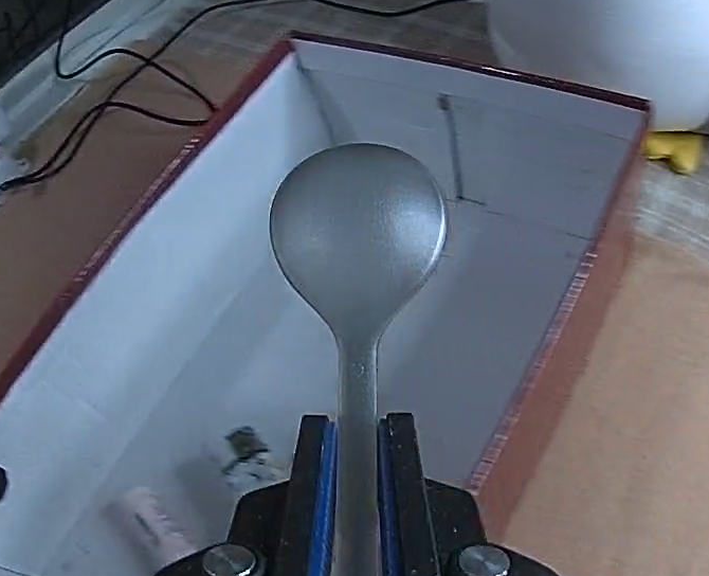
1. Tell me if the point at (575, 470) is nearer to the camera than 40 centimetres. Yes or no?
yes
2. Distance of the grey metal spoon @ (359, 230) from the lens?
The depth of the grey metal spoon @ (359, 230) is 13.9 centimetres.
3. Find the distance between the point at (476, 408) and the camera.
The distance from the camera to the point at (476, 408) is 30.2 centimetres.
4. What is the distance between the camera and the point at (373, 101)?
The estimated depth of the point at (373, 101) from the camera is 34.1 centimetres.
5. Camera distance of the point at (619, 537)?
From the viewpoint of this photo, the point at (619, 537) is 25.2 centimetres away.
